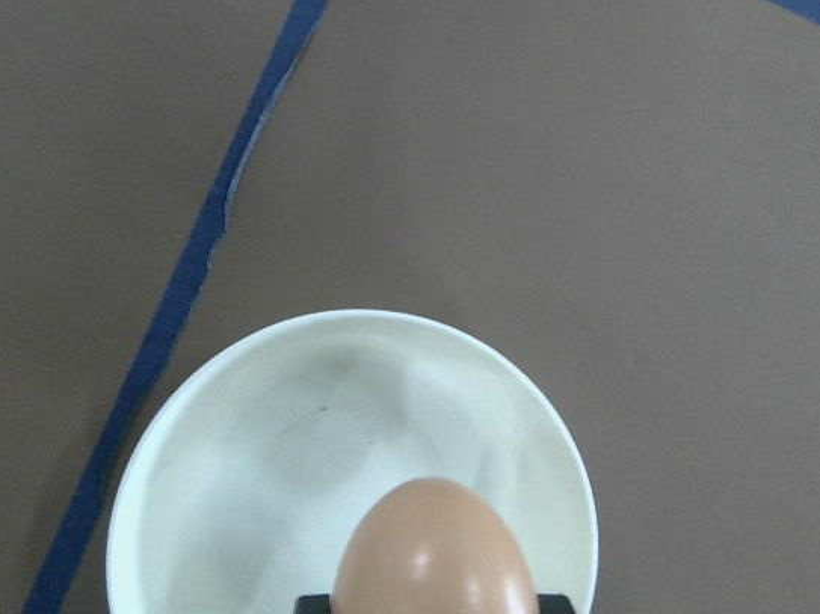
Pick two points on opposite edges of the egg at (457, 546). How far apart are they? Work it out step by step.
Real span ≈ 3.9 cm
Endpoints: (348, 546), (518, 546)
Span in the image = 518 − 348 = 170 px
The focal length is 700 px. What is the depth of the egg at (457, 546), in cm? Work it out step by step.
Depth = focal length × real span / span in the image = 700 × 3.9 / 170 = 16.1 cm
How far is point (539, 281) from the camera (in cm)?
23.1
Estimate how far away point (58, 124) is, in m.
0.220
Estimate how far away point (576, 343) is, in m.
0.231
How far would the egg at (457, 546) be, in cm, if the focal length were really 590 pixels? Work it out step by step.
Depth = focal length × real span / span in the image = 590 × 3.9 / 170 = 13.5 cm
